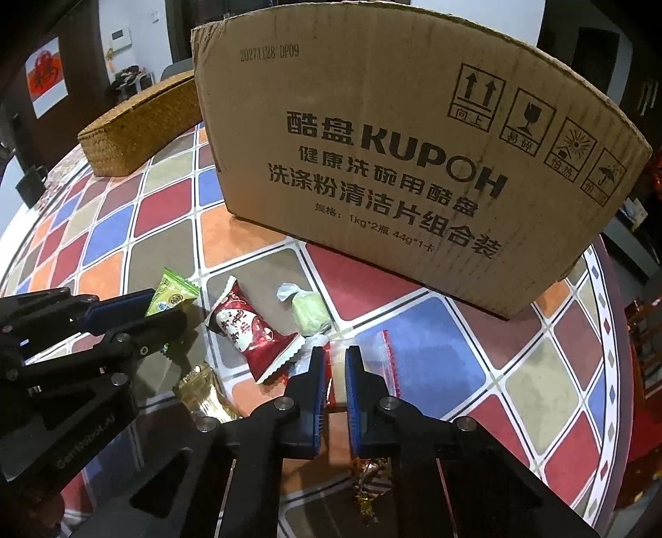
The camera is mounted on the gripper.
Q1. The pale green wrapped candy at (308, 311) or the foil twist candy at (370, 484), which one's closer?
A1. The foil twist candy

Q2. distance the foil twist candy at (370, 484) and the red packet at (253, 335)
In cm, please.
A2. 9.5 centimetres

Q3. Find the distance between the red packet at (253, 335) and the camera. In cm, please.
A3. 12.4 centimetres

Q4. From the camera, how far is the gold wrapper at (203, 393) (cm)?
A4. 11.7 centimetres

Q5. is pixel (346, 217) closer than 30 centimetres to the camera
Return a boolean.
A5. True

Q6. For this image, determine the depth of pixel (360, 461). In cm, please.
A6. 9.9 centimetres

